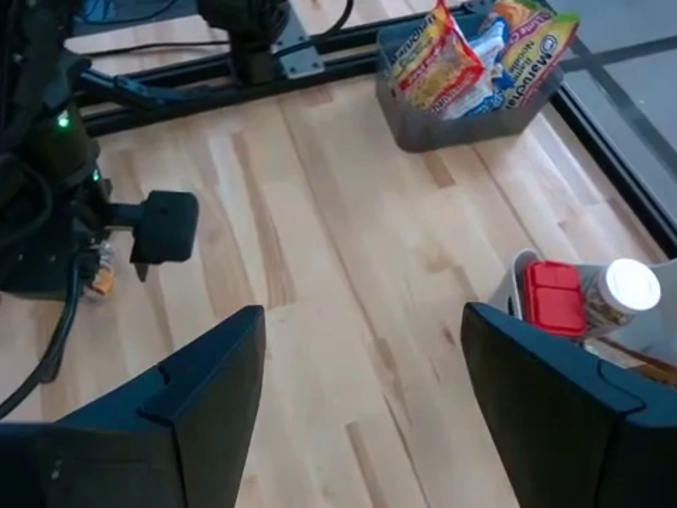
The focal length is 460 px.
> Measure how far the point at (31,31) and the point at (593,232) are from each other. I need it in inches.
approx 21.5 inches
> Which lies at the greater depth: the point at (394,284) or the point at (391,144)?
The point at (391,144) is farther.
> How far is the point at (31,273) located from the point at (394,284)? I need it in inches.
Straight line: 12.7 inches.
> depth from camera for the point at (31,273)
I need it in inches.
About 11.9 inches from the camera.
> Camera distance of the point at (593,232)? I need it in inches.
Approximately 20.8 inches.
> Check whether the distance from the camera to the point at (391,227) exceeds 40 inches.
no
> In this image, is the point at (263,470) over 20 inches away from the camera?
no
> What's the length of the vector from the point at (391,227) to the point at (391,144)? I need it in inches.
The distance is about 4.7 inches.
